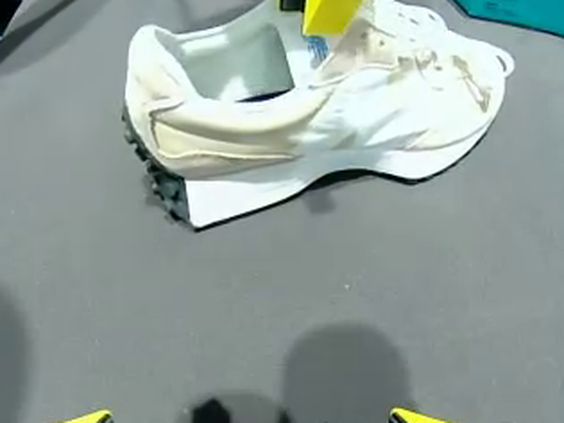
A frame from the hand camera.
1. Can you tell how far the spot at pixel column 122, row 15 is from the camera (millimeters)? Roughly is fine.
392
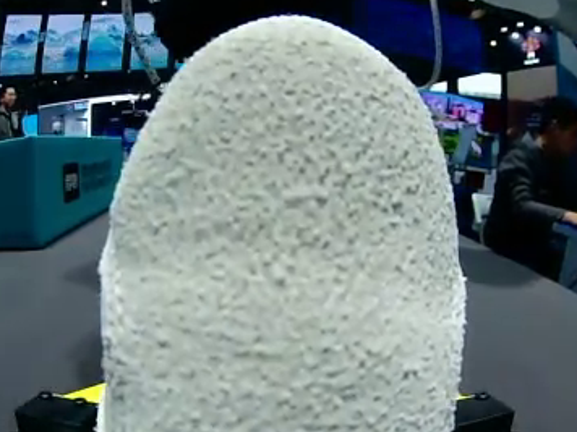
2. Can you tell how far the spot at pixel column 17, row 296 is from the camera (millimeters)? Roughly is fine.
220
